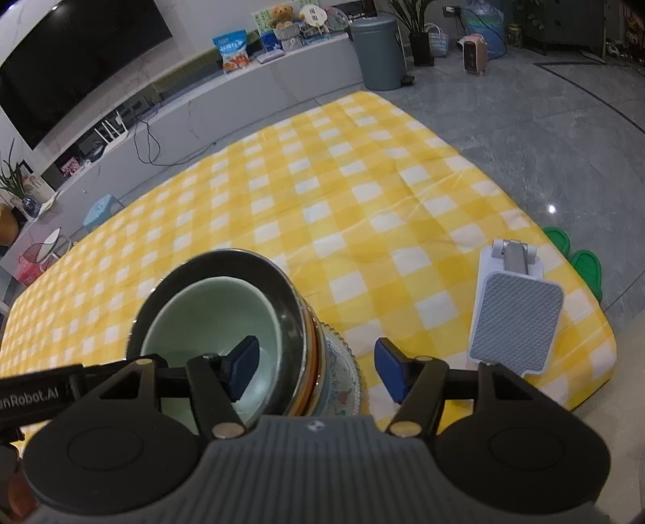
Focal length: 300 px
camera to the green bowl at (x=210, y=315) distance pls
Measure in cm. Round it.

16

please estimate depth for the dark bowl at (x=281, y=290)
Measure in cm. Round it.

15

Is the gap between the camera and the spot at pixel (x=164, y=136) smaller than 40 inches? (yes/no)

No

